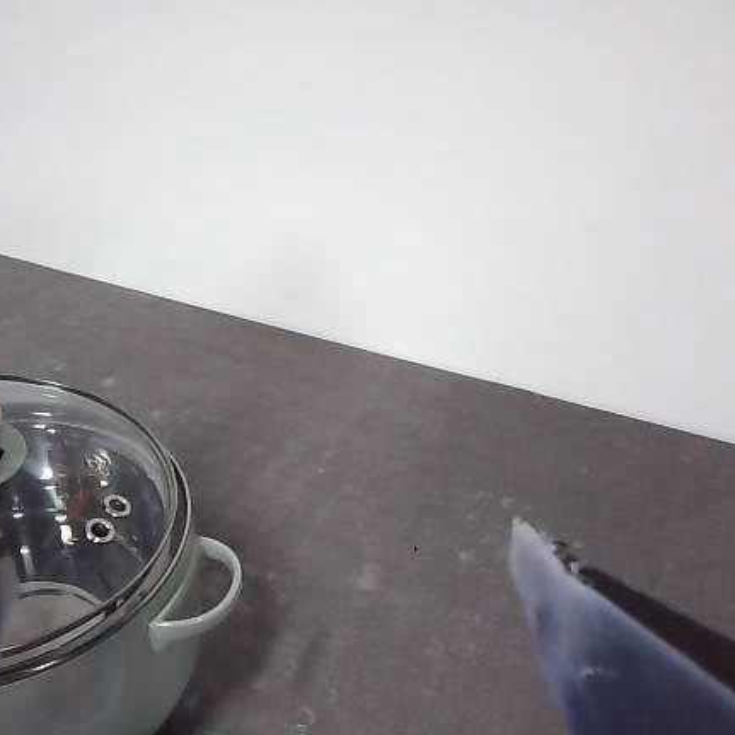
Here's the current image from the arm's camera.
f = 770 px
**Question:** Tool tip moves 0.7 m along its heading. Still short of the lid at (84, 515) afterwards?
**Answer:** No.

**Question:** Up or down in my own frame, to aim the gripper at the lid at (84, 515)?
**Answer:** In the gripper's frame, pointing straight at the lid at (84, 515) requires the gripper to move down.

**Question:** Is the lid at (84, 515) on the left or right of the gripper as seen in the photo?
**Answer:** The side of the gripper that the lid at (84, 515) is on is the left.

